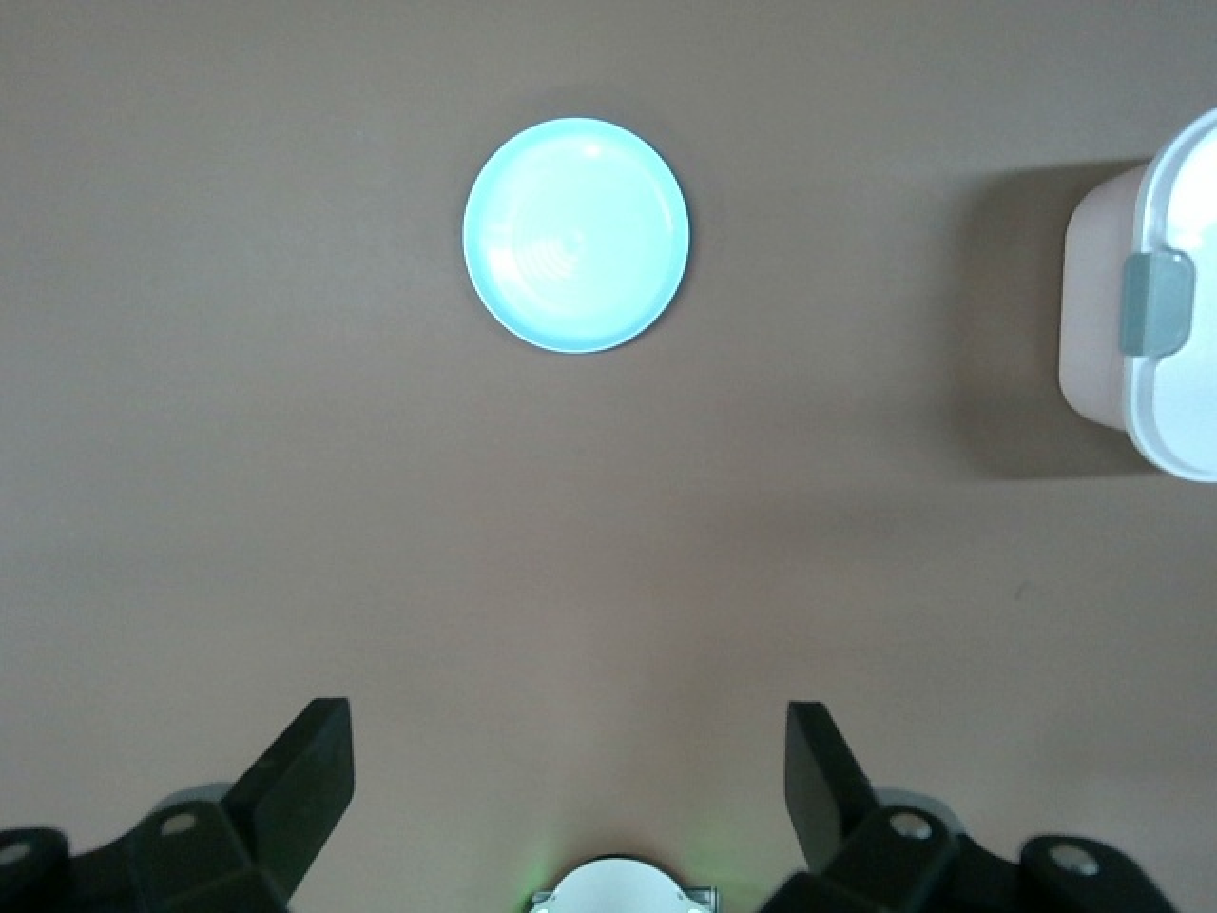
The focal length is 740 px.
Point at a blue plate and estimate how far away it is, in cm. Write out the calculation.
Pixel: (577, 217)
Endpoints: (577, 118), (577, 352)
Size in pixels = 352 - 118 = 234 px
Physical size ≈ 18.7 cm
Depth = focal length × physical size / size in pixels = 740 × 18.7 / 234 = 59.1 cm
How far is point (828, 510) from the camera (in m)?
0.66
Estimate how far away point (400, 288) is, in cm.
63.5
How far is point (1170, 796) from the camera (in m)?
0.70
